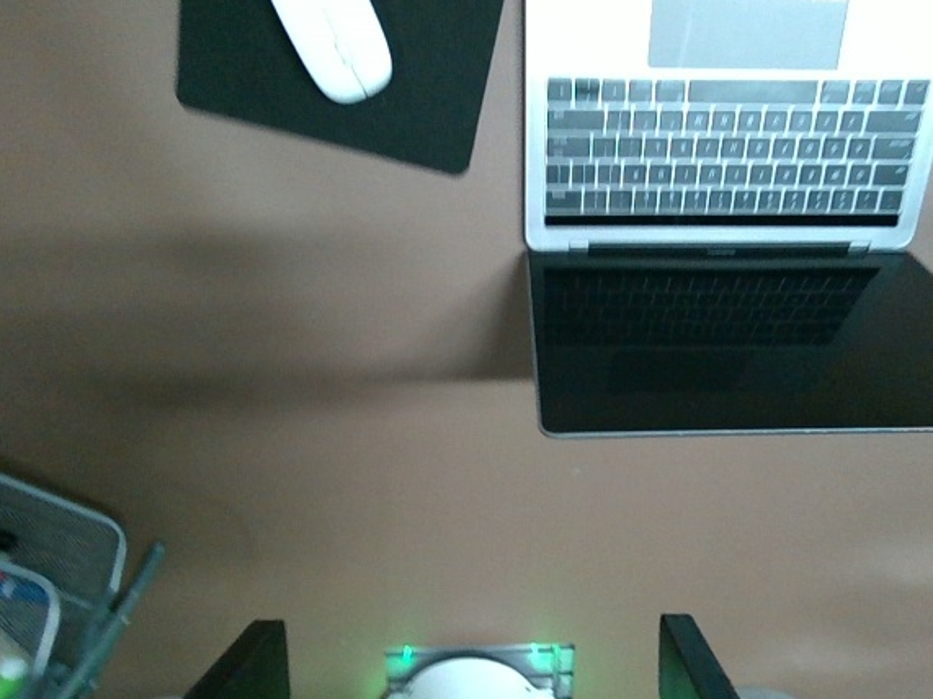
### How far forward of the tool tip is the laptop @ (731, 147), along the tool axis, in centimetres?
Estimated 31.4 centimetres.

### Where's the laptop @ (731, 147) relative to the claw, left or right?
The answer is right.

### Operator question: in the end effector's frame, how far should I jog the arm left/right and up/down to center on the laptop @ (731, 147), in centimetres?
The gripper should go 16.6 centimetres right and 21.4 centimetres up.

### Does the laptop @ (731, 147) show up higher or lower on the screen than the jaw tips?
In the image, the laptop @ (731, 147) appears higher than the jaw tips.

